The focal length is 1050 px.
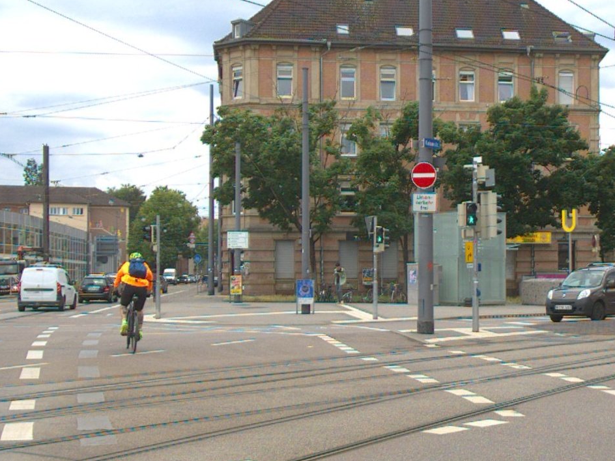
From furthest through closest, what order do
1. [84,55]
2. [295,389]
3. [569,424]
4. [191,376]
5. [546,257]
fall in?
[546,257]
[84,55]
[191,376]
[295,389]
[569,424]

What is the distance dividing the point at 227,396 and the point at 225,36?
58.4 m

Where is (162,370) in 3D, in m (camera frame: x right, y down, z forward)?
(-2.20, 2.04, 16.35)

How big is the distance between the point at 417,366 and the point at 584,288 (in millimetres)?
17765

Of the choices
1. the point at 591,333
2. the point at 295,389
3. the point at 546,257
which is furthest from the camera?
the point at 546,257

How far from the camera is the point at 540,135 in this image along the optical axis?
188 feet

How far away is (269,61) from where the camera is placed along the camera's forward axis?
6740 cm

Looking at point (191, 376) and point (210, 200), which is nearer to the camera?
point (191, 376)

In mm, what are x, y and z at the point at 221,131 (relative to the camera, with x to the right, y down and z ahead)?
(-4646, -5141, 57926)

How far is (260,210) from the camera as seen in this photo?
60238 millimetres

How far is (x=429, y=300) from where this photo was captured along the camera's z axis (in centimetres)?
4740

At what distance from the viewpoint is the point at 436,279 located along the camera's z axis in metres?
47.2

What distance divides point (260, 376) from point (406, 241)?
46.1 m

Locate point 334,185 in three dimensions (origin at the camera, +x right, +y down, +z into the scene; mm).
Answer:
(1516, -2409, 59124)

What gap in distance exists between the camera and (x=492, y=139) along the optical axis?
58.7 meters

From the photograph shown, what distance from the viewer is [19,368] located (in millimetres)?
16609

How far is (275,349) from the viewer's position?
20.2m

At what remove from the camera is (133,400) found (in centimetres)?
1210

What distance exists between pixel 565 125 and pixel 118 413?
51.6 m

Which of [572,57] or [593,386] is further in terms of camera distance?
[572,57]

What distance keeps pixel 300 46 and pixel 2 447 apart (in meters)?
59.5

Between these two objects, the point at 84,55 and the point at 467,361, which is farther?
the point at 84,55

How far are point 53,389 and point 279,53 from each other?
55409mm
